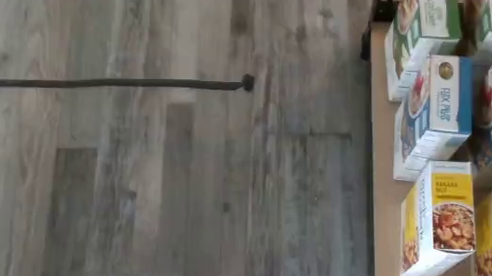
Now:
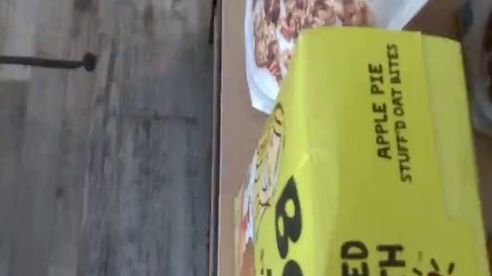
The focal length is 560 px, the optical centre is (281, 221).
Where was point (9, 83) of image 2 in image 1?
[177, 106]
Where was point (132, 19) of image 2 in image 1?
[285, 39]
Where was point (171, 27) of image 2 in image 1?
[323, 44]
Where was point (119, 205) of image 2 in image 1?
[280, 221]
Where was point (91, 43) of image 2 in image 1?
[249, 64]
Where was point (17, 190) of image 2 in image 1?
[188, 207]
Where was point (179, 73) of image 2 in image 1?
[332, 90]
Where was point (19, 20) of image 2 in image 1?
[182, 44]
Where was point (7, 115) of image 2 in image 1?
[176, 136]
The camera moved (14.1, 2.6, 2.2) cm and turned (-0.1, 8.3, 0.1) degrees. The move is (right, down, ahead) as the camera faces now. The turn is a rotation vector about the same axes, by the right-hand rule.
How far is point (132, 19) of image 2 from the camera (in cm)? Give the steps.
Match in image 1: (285, 39)
Lens distortion: small
Corrected for the turn = (285, 39) rotated by (0.1, -8.3, -0.1) degrees = (203, 36)
Shift in x = 203 - 132 = 71 px
Pixels from centre = 203 - 281 = -78 px
Depth = (focal length * move right - pixels from centre * move ahead) / shift = (560 * 14.1 - (-78) * 2.2) / 71 = (7896 - (-171.6)) / 71 = 8067.6 / 71 = 113.6 cm
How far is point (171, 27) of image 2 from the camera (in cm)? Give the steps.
Match in image 1: (323, 44)
Lens distortion: small
Corrected for the turn = (323, 44) rotated by (0.1, -8.3, -0.1) degrees = (241, 43)
Shift in x = 241 - 171 = 70 px
Pixels from centre = 241 - 281 = -40 px
Depth = (focal length * move right - pixels from centre * move ahead) / shift = (560 * 14.1 - (-40) * 2.2) / 70 = (7896 - (-88)) / 70 = 7984 / 70 = 114.1 cm
